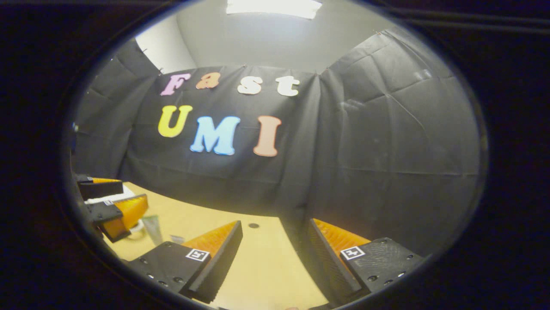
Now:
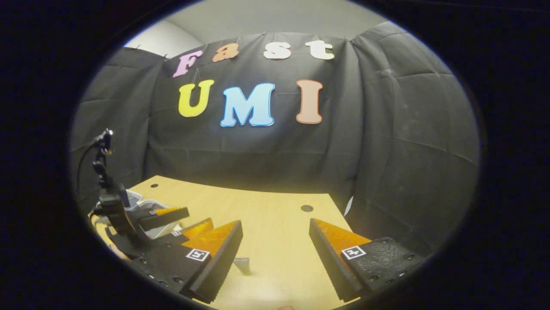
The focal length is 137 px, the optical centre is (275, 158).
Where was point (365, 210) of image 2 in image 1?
hidden
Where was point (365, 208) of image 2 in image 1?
hidden
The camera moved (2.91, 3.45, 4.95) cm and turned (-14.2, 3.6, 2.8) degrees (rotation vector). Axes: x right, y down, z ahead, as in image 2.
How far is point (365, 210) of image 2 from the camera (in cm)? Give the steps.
Match in image 1: hidden, so can't triangulate
Depth ~ 57.8 cm
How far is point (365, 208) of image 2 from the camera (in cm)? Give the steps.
Match in image 1: hidden, so can't triangulate
Depth ~ 58.1 cm
